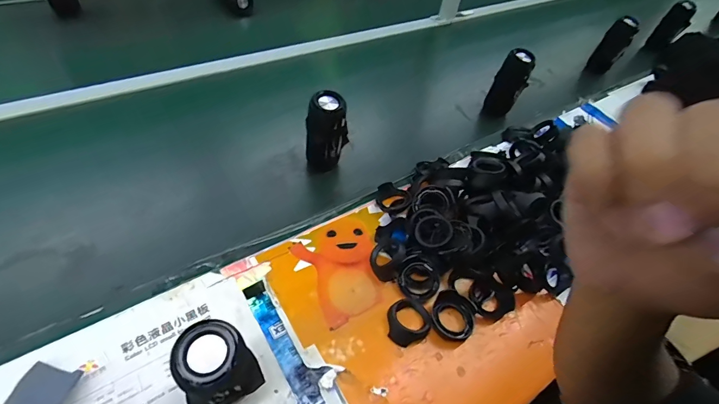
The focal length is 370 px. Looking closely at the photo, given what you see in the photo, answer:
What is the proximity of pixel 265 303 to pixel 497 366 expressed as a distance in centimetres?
33.1

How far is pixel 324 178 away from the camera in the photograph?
28.65 inches

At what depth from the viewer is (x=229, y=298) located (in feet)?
1.712

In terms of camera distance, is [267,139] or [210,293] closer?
[210,293]

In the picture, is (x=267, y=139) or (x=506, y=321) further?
(x=267, y=139)

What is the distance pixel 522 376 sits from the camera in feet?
1.630

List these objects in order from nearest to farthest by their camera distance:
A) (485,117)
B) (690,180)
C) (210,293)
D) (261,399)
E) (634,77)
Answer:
1. (690,180)
2. (261,399)
3. (210,293)
4. (485,117)
5. (634,77)

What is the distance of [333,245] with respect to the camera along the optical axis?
59.9 centimetres

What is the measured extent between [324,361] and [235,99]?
2.337 ft

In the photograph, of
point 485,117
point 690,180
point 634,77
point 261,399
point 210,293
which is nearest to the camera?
point 690,180

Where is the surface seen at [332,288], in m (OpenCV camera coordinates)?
(-0.040, 0.128, 0.549)

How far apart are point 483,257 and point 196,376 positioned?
432mm

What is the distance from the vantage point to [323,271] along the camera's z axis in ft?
1.851

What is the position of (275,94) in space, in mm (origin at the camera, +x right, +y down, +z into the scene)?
(-217, -276, 954)

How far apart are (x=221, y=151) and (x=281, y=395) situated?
69.7 centimetres

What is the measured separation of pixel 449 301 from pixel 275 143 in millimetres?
648

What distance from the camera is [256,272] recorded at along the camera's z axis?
551mm

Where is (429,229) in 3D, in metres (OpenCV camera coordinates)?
(0.114, 0.045, 0.601)

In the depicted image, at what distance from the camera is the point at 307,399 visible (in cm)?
45.3

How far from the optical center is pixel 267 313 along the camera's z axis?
1.696ft

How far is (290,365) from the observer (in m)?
0.476

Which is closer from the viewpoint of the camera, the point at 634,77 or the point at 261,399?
the point at 261,399

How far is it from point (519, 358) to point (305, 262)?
1.095 feet
